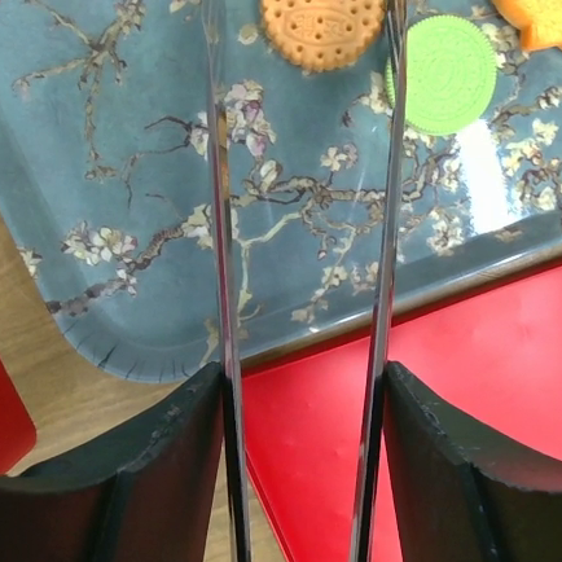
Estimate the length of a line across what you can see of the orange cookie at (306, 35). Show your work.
Real span ≈ 4.3 cm
Edge pixels: (268, 35), (377, 35)
Span in the image = 377 - 268 = 109 px
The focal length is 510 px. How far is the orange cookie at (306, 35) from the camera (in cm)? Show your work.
Distance from the camera = focal length * real span / span in the image = 510 * 4.3 / 109 = 20.1 cm
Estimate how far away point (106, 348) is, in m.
0.231
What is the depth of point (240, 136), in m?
0.216
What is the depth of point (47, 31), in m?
0.208
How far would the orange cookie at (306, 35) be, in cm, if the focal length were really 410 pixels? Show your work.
Distance from the camera = focal length * real span / span in the image = 410 * 4.3 / 109 = 16.2 cm
